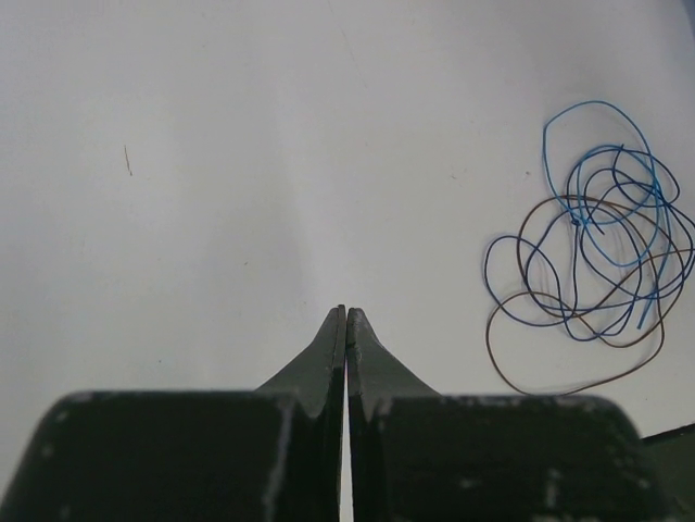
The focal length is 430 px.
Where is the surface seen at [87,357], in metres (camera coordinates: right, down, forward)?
(-0.197, 0.069, 0.314)

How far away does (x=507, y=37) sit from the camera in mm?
389

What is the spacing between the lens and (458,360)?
0.351 meters

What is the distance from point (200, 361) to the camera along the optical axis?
12.77 inches

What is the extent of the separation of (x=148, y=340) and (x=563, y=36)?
0.455 meters

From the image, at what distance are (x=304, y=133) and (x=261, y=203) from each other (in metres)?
0.070

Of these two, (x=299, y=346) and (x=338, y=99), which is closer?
(x=299, y=346)

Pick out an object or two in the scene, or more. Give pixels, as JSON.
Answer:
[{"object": "tangled cables", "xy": [576, 221]}]

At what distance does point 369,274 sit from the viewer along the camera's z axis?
34.9cm

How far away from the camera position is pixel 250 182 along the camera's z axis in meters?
0.344

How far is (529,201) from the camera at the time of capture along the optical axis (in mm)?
375

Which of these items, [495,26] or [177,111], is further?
[495,26]

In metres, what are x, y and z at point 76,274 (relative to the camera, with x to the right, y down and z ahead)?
(-0.208, 0.008, 0.319)

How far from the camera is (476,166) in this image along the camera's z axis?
37.1 centimetres

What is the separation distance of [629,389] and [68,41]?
55.2cm

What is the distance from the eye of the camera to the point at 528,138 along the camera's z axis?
0.381 m

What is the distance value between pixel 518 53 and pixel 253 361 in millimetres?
360

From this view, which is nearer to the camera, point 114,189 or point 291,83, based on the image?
point 114,189
